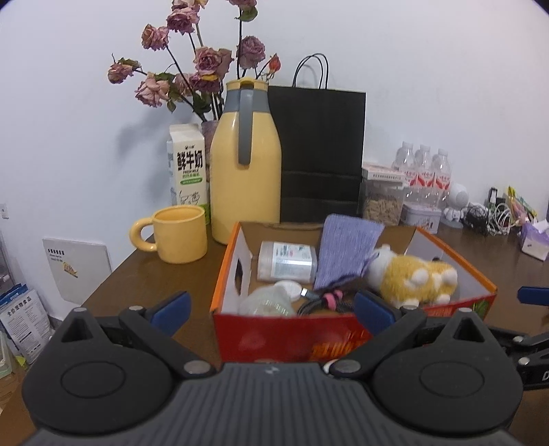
**how far apart the purple cloth at <347, 250> and the surface at <92, 301>
I need it in m. Format: JSON**
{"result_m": 0.376}

**Please compute the straight-line distance between the yellow mug at <178, 233> and the milk carton at <187, 168>. I need it in m. Format: JSON**
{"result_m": 0.188}

**Depth of the yellow mug at <178, 233> from the viewer in m? Format: JSON**
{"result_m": 0.396}

**Tell me the distance between the camera and the yellow jug at <245, 164>. I need it in m. Format: JSON**
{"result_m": 0.417}

**Tell me how far into the scene the black paper bag at <320, 151> sits, measured from the camera. I need it in m. Format: JSON**
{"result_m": 0.558}

**Which is farther out, the purple cloth at <347, 250> or the surface at <157, 316>? Format: JSON**
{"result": "purple cloth at <347, 250>"}

**does the milk carton at <187, 168> exceed 0.97 m in distance from the camera
Format: JSON**
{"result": false}

**For this image, is the camera closer to the surface at <92, 301> or not, when compared with the surface at <389, 210>? Format: JSON**
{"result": true}

